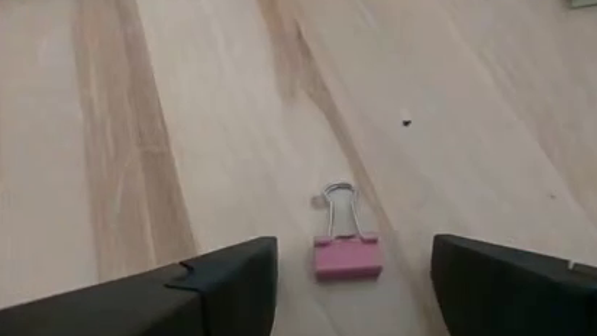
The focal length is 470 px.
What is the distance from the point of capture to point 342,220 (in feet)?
0.39

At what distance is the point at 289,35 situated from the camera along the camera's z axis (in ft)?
0.49

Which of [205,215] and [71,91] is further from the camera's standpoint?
[71,91]

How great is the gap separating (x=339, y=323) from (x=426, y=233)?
0.03 m

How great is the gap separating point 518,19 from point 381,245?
0.288ft

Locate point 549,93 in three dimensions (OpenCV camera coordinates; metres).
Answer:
(0.072, -0.021, 0.133)

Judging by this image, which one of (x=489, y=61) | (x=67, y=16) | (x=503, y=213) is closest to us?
(x=503, y=213)

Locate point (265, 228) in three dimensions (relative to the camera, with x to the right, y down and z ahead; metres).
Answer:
(-0.008, 0.015, 0.119)

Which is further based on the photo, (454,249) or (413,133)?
(413,133)

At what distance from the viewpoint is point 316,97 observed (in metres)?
0.14

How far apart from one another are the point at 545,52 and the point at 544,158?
0.123 ft

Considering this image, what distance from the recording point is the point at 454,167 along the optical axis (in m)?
0.12

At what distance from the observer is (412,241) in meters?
0.12

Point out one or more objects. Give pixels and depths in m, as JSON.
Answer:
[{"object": "small pink binder clip", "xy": [348, 255], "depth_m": 0.113}]

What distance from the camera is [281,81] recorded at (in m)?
0.14

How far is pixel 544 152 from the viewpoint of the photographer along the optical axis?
0.406ft

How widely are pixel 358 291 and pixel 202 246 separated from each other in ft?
0.13

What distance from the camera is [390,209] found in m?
0.12
